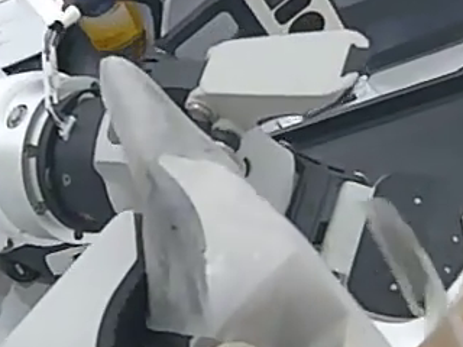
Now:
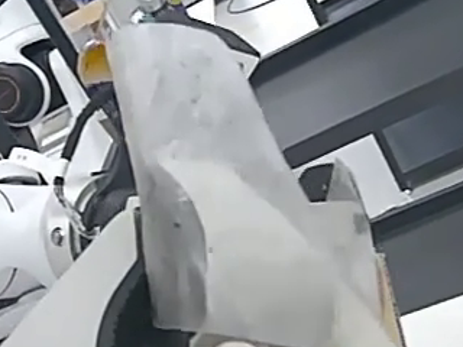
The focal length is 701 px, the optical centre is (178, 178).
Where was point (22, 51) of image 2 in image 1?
out of view
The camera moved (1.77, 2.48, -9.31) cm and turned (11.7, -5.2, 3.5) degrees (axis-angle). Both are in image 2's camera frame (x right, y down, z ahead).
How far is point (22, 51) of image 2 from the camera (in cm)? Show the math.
Match in image 1: out of view, so can't triangulate
Depth by eye ~ 137.8 cm
